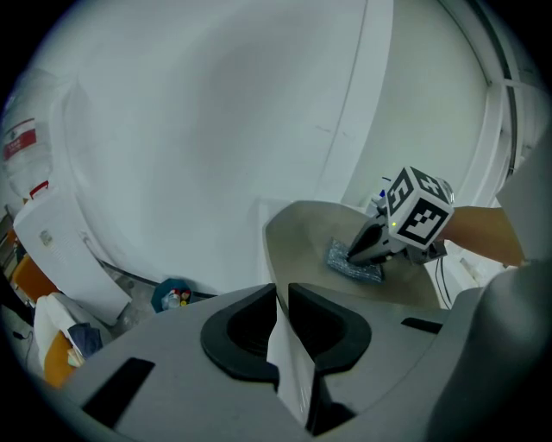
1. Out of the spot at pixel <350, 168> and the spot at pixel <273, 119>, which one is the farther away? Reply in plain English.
In terms of distance to the camera, between the spot at pixel <350, 168> and the spot at pixel <273, 119> the larger belongs to the spot at pixel <350, 168>.
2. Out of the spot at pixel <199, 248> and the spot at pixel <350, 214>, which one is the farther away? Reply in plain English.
In terms of distance to the camera, between the spot at pixel <199, 248> and the spot at pixel <350, 214> the larger belongs to the spot at pixel <199, 248>.
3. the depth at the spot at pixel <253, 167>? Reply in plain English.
The z-distance from the camera to the spot at pixel <253, 167> is 316mm.
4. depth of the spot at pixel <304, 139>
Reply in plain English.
The spot at pixel <304, 139> lies at roughly 285mm from the camera.
